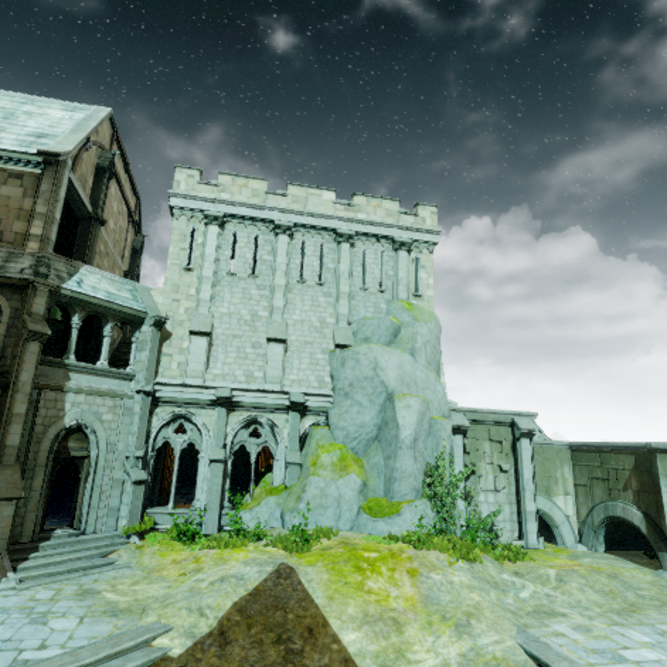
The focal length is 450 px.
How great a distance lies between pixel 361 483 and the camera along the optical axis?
1831cm

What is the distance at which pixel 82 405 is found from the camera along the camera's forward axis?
16.6m

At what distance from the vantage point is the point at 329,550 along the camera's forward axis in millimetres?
15199

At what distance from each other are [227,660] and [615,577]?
48.6 ft

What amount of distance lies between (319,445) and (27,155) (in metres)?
16.8

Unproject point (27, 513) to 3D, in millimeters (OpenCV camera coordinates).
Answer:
(-10111, 5911, 14727)

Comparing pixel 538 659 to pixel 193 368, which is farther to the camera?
pixel 193 368

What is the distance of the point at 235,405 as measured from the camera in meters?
19.7

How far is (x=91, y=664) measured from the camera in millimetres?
8863

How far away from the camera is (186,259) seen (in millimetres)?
21026

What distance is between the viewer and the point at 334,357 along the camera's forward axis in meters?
21.1

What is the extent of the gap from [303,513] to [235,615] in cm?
536

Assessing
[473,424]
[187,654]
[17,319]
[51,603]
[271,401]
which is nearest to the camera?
[187,654]

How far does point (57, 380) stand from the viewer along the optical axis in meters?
16.0

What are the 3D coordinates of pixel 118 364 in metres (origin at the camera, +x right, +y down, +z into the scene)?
(-12.20, 1.73, 25.17)

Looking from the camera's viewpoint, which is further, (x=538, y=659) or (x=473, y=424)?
(x=473, y=424)

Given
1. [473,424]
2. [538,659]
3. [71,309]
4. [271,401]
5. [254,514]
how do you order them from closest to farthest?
[538,659], [71,309], [254,514], [271,401], [473,424]

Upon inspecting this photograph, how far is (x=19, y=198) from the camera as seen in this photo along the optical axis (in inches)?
677

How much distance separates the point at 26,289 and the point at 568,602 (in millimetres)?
20461

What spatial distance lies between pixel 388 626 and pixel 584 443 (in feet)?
50.6

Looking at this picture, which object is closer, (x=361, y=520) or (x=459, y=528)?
(x=361, y=520)

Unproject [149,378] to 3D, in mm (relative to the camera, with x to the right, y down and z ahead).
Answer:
(-7723, 1867, 18691)

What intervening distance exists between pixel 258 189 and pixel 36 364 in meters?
12.9
